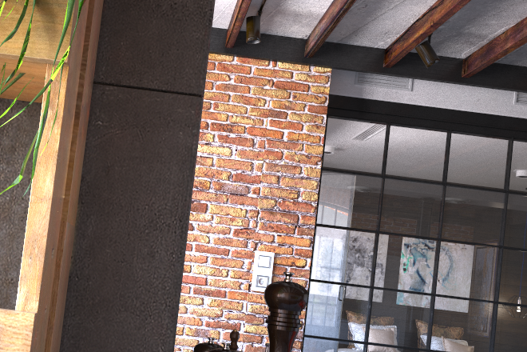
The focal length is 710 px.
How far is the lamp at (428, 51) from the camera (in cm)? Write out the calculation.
Edge pixels: (422, 41), (435, 62)
Real size ≈ 14.4 cm
Apparent size = sqrt((435 - 422)^2 + (62 - 41)^2) = 25 px
Depth = focal length * real size / apparent size = 710 * 14.4 / 25 = 409.0 cm
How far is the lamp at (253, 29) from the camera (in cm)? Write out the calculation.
Edge pixels: (253, 15), (252, 44)
Real size ≈ 16.8 cm
Apparent size = sqrt((253 - 252)^2 + (44 - 15)^2) = 29 px
Depth = focal length * real size / apparent size = 710 * 16.8 / 29 = 411.3 cm
